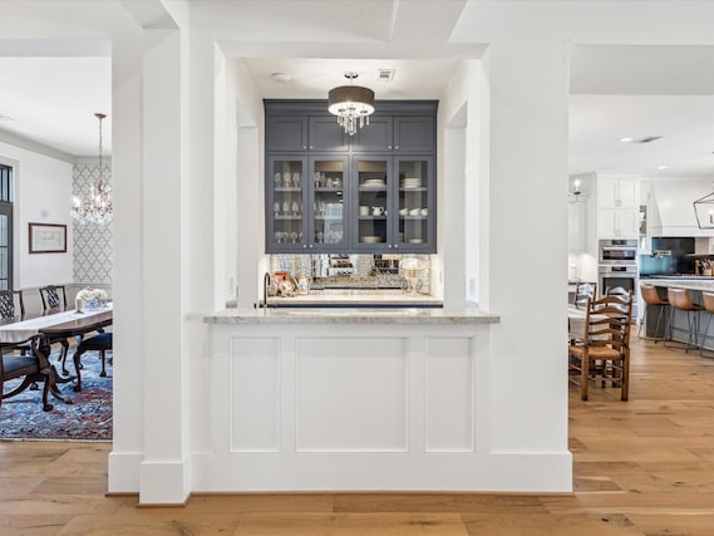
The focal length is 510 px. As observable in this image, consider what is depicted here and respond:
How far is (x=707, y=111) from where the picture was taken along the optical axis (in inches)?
215

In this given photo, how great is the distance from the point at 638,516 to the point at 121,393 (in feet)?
8.95

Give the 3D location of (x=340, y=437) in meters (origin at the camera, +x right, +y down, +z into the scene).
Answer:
(-0.09, 0.93, 2.83)

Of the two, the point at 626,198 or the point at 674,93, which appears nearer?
the point at 674,93

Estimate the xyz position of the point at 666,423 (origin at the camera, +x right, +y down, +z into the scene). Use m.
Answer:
(2.41, 1.21, 4.04)

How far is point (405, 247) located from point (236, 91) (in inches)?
87.9

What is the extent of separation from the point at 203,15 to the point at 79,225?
22.1ft

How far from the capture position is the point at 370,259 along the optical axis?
549 cm

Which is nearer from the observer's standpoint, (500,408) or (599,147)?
(500,408)

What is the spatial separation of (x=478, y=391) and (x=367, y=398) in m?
0.61

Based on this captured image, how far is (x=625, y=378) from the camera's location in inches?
183

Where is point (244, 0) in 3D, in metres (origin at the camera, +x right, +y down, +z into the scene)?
(-0.59, -1.39, 2.68)

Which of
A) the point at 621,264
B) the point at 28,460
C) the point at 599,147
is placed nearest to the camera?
the point at 28,460

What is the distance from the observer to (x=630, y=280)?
9.67 meters

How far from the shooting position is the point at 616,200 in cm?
956

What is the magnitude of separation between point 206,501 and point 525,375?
182cm

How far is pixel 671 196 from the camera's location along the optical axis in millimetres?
9817

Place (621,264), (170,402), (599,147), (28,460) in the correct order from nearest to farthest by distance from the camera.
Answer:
(170,402) < (28,460) < (599,147) < (621,264)

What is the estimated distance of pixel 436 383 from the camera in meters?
2.82

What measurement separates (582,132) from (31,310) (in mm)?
7851

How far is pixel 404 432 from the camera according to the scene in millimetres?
2826

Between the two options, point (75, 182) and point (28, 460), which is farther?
point (75, 182)

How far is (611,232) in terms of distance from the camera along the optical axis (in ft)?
31.4
